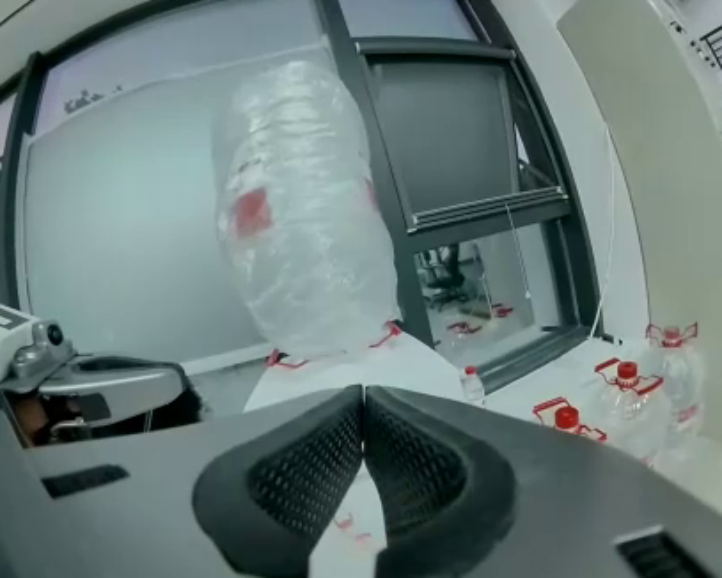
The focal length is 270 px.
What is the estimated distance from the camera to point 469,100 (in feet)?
3.753

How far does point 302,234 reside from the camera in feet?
1.108

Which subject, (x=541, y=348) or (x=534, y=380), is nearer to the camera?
(x=534, y=380)

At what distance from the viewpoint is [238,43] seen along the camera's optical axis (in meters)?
0.936

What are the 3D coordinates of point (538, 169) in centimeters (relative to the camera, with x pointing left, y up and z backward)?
(-101.4, 65.5, -124.6)

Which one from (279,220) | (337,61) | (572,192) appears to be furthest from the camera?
(572,192)

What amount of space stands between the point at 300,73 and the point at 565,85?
4.782ft

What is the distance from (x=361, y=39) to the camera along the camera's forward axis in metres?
0.927

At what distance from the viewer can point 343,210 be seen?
0.353m

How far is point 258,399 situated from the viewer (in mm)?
404

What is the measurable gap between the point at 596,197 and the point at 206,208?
180.4cm

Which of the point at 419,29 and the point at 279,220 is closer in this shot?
the point at 279,220

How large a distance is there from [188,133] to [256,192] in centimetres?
100.6

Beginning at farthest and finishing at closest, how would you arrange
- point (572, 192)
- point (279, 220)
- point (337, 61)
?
1. point (572, 192)
2. point (337, 61)
3. point (279, 220)

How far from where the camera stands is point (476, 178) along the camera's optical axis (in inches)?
46.90

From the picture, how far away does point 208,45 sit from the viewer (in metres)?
0.911

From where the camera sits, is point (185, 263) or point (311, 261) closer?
point (311, 261)

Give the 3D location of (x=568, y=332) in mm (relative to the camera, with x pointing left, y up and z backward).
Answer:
(-1152, -271, -1273)

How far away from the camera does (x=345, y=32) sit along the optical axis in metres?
0.903

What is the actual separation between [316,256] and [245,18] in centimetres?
161.9

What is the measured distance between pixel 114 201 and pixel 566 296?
93.76 inches

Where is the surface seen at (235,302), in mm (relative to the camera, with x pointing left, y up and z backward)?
(488, -59, -982)

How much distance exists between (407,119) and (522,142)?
76.6cm
